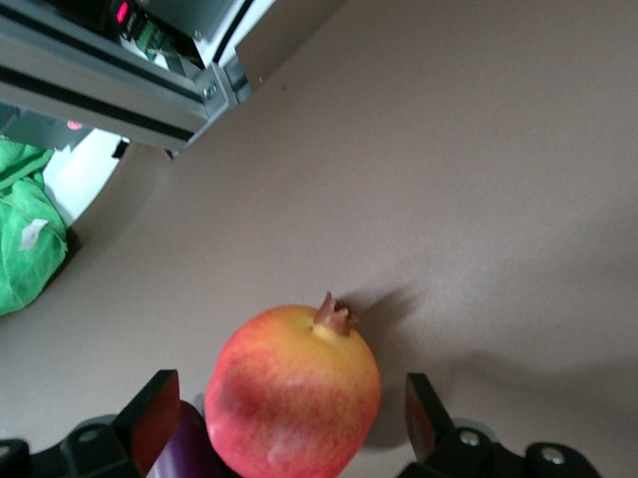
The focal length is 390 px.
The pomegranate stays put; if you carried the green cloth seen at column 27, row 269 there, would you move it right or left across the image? Right.
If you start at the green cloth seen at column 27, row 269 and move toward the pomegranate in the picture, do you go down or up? Down.
